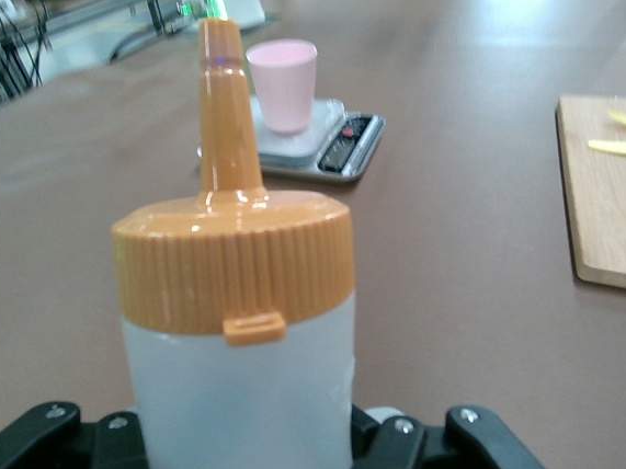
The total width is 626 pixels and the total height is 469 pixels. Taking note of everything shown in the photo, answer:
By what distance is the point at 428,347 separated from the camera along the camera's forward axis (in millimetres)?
304

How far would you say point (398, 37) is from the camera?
0.850 metres

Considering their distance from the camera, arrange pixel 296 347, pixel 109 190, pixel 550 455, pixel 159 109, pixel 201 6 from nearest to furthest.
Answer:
pixel 296 347 → pixel 550 455 → pixel 109 190 → pixel 159 109 → pixel 201 6

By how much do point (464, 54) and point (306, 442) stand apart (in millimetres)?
806

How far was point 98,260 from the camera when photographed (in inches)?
15.92

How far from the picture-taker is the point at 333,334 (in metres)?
0.083

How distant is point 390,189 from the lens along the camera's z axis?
0.456 metres

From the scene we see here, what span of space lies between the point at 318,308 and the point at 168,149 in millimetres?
542

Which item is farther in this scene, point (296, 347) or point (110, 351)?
point (110, 351)

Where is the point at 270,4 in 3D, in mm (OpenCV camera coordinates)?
(-121, -652, 1185)

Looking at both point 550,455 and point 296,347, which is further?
point 550,455

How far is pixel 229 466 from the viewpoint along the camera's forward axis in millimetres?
80

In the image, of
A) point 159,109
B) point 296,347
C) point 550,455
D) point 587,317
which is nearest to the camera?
point 296,347

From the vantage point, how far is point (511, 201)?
0.423 m

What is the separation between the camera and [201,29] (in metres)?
0.091

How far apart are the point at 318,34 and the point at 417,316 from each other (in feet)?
2.551

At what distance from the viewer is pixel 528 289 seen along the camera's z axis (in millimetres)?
337

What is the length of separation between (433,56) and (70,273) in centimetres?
67.5

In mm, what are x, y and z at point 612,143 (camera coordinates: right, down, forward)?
(320, -98, 456)

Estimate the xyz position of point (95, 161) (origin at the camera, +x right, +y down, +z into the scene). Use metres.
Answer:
(-0.291, -0.098, 0.557)

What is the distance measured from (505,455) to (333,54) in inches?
32.17

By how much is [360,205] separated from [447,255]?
10.7 cm

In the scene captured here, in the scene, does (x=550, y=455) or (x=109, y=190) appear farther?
(x=109, y=190)
